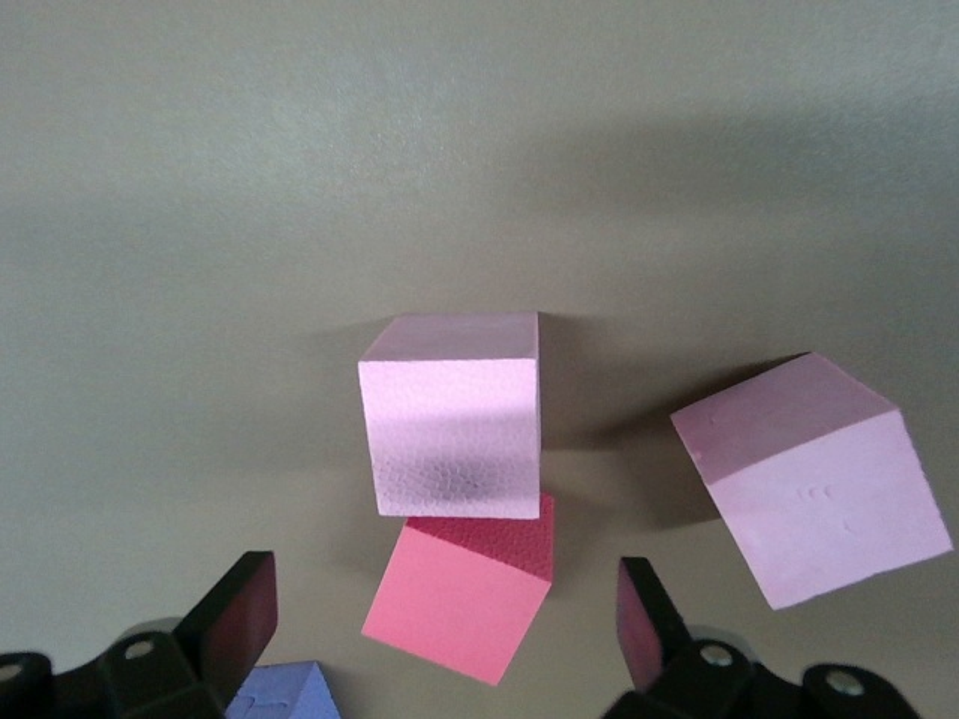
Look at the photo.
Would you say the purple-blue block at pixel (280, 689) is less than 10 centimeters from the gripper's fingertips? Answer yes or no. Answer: No
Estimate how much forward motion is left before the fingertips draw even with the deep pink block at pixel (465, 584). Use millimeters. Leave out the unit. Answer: 57
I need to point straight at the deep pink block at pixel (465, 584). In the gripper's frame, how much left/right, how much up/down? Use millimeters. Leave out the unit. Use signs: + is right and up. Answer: (3, -27)
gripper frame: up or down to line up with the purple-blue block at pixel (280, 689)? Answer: down
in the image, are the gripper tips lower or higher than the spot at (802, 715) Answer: Higher
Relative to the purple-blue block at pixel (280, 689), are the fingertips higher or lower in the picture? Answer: Higher
